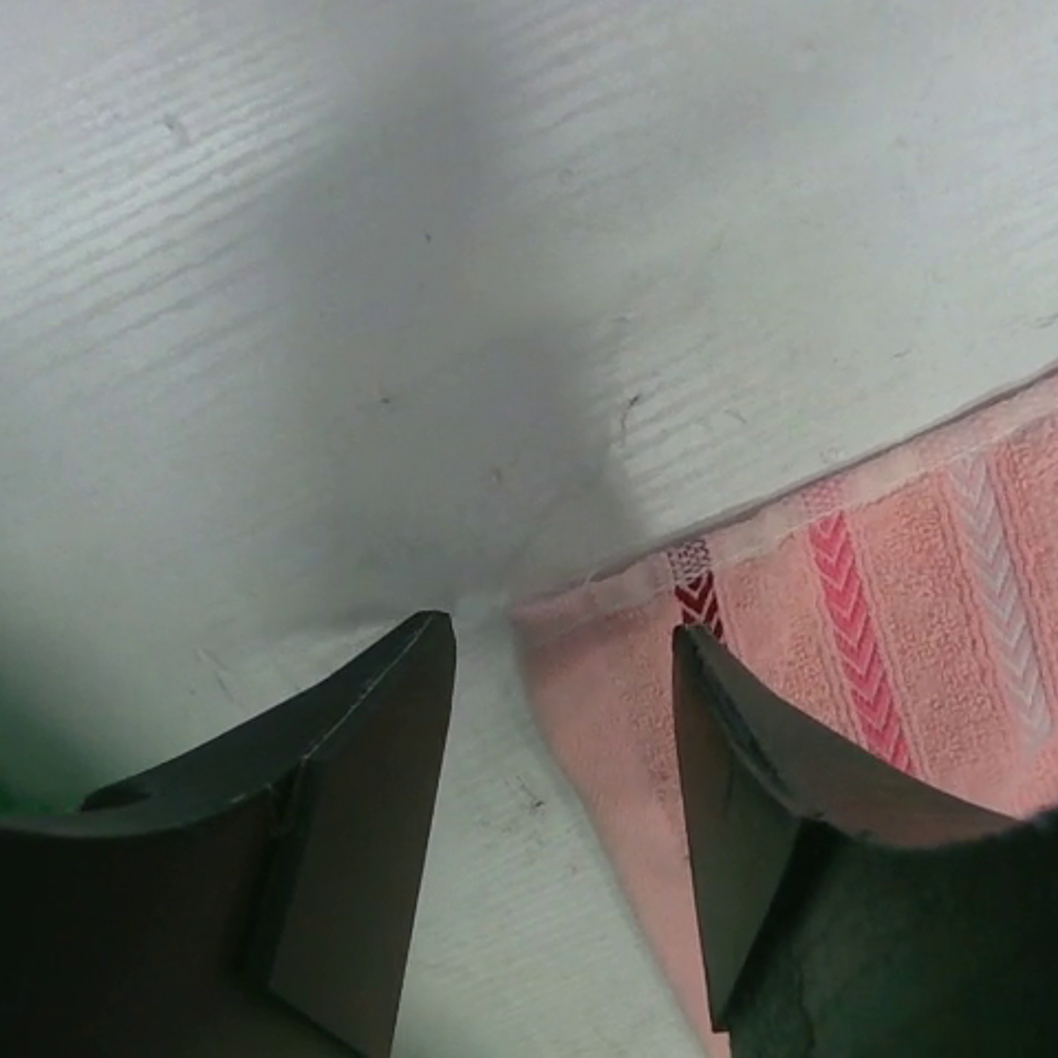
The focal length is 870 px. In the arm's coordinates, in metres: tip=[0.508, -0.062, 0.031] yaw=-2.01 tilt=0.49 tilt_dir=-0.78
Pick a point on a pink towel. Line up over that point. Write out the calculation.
Pink towel: pixel (1037, 605)
Where the gripper would land: (549, 603)
Gap right in the picture ≈ 0.104 m
Gap up in the picture ≈ -0.011 m
Picture right, in the arm's axes = (cos(yaw), sin(yaw)) = (cos(-2.01), sin(-2.01)) = (-0.425, -0.905)
Picture up, in the arm's axes = (-sin(yaw), cos(yaw)) = (0.905, -0.425)
Move = gap right · picture right + gap up · picture up = 0.104 · (-0.425, -0.905) + (-0.011) · (0.905, -0.425) = (-0.054, -0.089) m
Target = tip + move = (0.508, -0.062) + (-0.054, -0.089) = (0.454, -0.151) m
Distance to move = √((-0.054)² + (-0.089)²) = 0.104 m
Lined up already (within 0.02 m)? 0.104 ≥ 0.02, so no
